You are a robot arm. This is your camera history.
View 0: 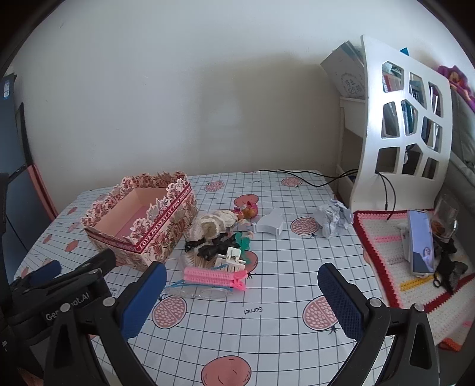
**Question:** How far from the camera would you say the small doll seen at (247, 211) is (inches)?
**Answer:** 16.9

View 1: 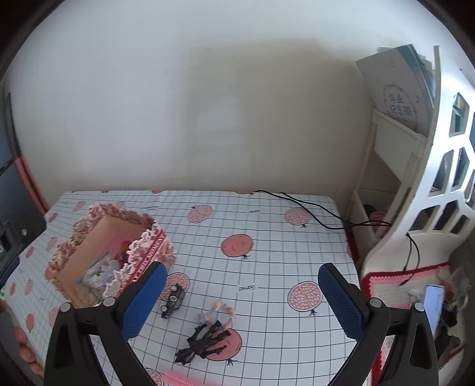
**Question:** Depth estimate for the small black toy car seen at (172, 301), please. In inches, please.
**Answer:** 11.0

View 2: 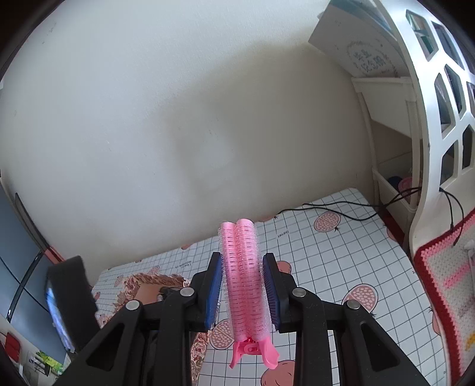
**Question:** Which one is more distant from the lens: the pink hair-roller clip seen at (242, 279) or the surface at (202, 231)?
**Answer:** surface at (202, 231)

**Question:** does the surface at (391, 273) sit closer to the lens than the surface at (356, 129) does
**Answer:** Yep.

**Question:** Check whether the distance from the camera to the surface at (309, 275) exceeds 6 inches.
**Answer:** Yep.

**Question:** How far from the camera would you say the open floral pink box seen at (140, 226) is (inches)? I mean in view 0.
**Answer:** 11.4

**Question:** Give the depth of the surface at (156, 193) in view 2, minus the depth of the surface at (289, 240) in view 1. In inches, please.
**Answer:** 6.2

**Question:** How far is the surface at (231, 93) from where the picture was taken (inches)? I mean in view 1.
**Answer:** 15.8

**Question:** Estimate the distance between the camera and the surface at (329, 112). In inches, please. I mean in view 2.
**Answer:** 14.9

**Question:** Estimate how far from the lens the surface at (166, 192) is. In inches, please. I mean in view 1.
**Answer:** 22.4

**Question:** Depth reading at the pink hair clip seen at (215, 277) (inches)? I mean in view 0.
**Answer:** 11.1

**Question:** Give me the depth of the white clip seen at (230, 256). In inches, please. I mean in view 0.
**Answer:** 11.9

